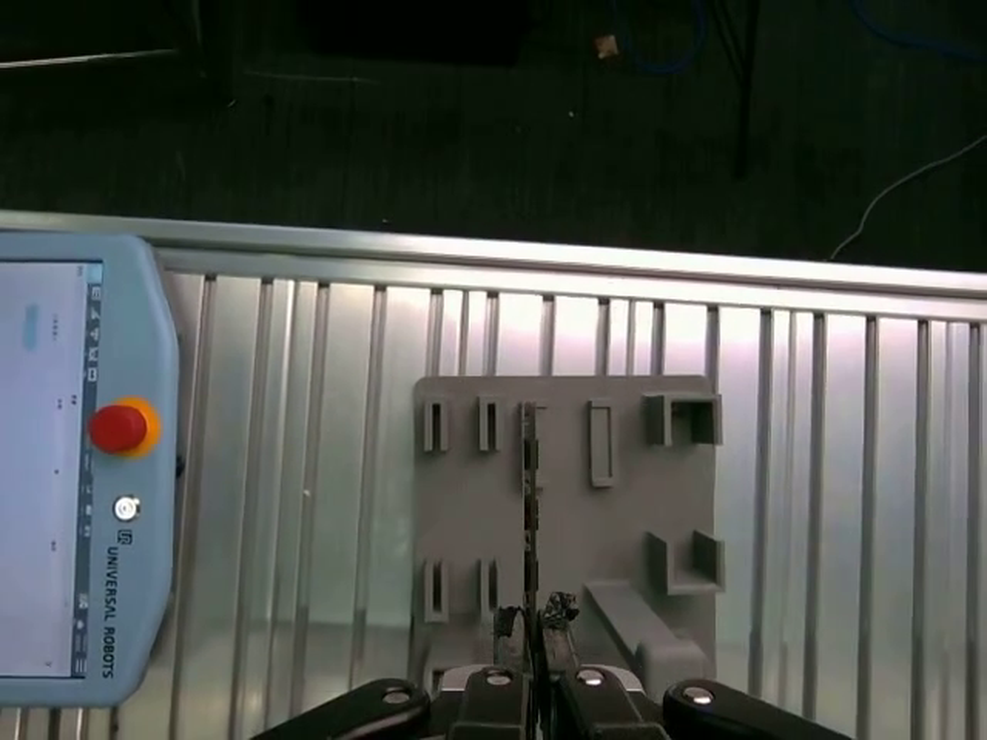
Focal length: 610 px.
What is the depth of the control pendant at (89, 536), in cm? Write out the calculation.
Actual size ≈ 29.3 cm
Edge pixels: (89, 235), (89, 708)
Size in pixels = 708 - 235 = 473 px
Depth = focal length × actual size / size in pixels = 610 × 29.3 / 473 = 37.8 cm
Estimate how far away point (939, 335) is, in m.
0.445
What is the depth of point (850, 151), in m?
1.300
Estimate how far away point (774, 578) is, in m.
0.430
